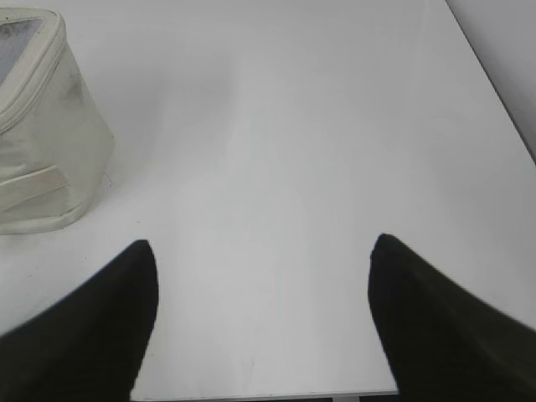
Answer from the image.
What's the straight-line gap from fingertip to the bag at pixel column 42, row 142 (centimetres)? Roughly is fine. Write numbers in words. Twenty-five centimetres
